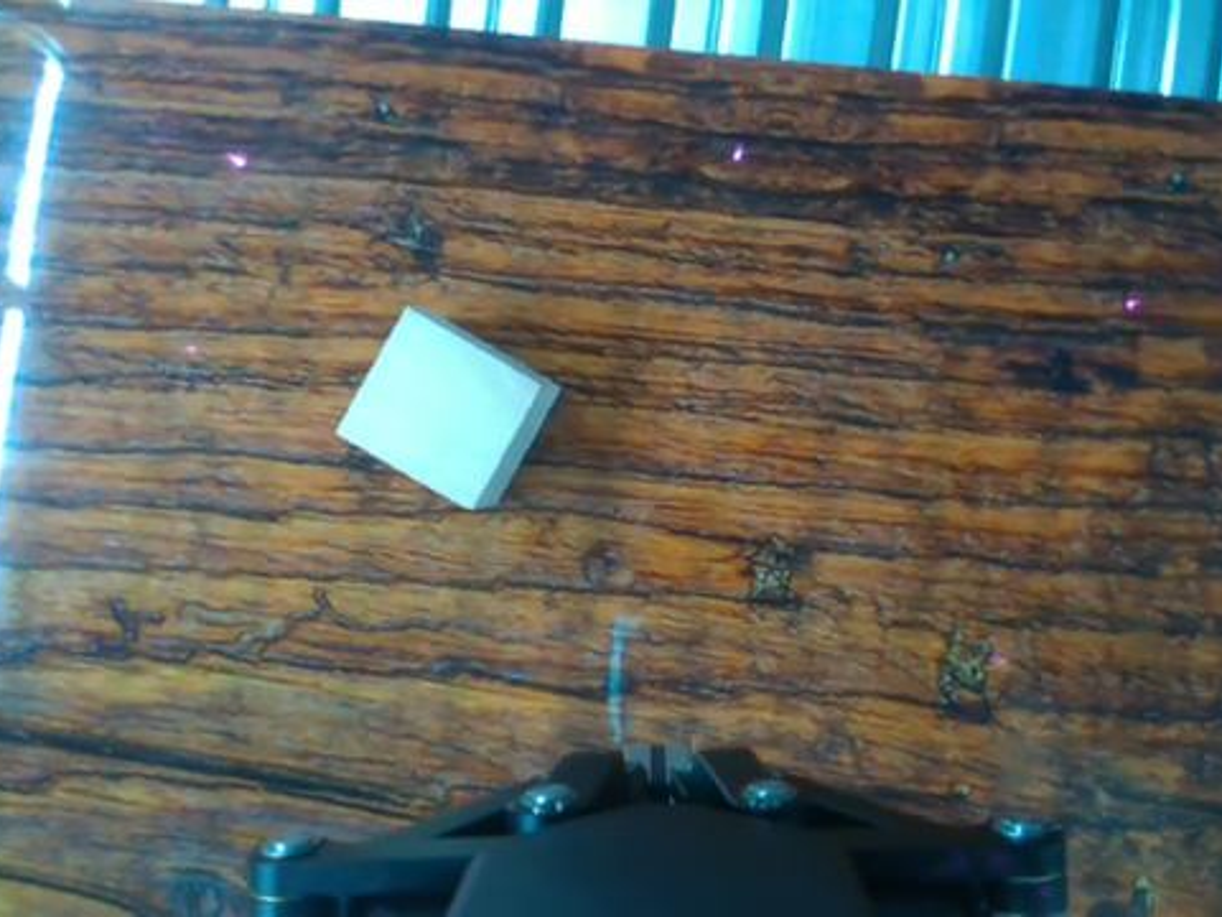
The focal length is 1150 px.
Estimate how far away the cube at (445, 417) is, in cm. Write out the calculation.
Actual size ~ 4.9 cm
Opposite edges: (411, 478), (486, 345)
Apparent size = sqrt((486 - 411)**2 + (478 - 345)**2) = 153 px
Depth = focal length * actual size / apparent size = 1150 * 4.9 / 153 = 36.8 cm
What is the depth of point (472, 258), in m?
0.416
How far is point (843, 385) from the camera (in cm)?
41.4
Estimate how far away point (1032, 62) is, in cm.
41.6
